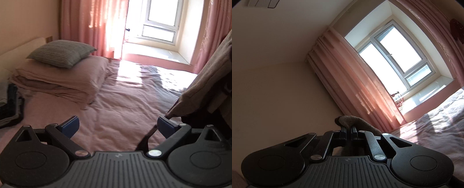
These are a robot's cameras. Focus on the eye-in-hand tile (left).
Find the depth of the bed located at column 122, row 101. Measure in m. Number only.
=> 0.813
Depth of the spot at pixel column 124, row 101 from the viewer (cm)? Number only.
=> 81.5
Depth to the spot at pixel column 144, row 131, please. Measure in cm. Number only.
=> 62.7
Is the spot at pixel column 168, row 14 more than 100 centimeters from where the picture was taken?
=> Yes
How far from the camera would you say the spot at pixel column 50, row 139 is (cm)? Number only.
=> 8.2
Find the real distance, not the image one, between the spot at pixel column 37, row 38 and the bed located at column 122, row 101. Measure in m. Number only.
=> 1.308
